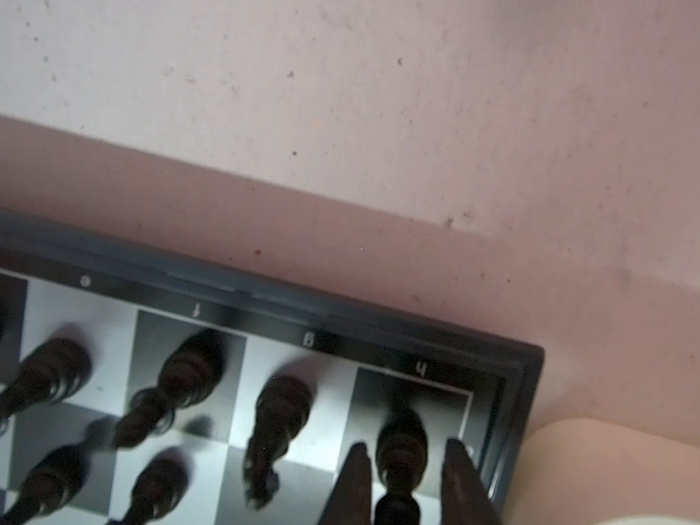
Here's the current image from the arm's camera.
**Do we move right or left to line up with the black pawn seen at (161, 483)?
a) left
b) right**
a) left

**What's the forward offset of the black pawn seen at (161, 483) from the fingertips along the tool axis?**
0.009 meters

